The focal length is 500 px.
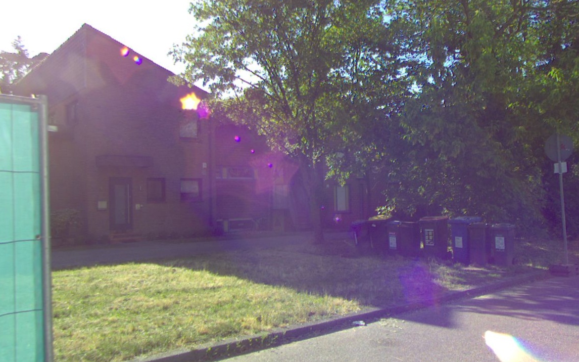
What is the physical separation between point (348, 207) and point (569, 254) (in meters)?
19.0

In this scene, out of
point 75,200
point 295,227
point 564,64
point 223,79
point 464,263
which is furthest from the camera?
point 295,227

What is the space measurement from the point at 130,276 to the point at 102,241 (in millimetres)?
10983

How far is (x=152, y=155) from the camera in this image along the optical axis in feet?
73.2

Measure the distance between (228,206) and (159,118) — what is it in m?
6.55

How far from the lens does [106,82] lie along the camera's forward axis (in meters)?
21.2

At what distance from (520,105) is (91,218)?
54.1ft

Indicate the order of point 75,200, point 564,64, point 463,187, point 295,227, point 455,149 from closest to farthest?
point 455,149, point 564,64, point 463,187, point 75,200, point 295,227

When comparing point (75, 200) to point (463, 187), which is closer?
point (463, 187)

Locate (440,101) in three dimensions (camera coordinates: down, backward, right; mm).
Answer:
(-1486, -9758, 2950)

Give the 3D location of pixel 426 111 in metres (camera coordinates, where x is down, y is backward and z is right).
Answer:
(-1.35, -10.16, 2.78)

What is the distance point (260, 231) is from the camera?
982 inches

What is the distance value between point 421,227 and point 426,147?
8.39 feet

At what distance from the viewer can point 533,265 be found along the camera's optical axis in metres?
10.5

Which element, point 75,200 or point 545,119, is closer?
point 545,119

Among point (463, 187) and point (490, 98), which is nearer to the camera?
point (490, 98)

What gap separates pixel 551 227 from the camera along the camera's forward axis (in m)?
16.2

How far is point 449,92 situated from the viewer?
9.63m

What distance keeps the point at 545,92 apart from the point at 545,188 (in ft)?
11.0

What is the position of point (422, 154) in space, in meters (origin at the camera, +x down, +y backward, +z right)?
(-0.57, -10.98, 2.94)

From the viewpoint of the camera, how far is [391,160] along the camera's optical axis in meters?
12.5

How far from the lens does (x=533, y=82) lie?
11.5 meters

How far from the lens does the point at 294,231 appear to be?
24.8m
